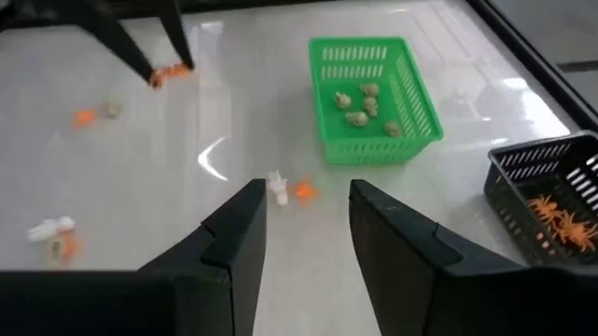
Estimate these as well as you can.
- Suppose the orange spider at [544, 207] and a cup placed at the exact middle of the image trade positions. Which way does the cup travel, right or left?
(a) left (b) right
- (b)
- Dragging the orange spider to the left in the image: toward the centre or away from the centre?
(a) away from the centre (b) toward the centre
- (b)
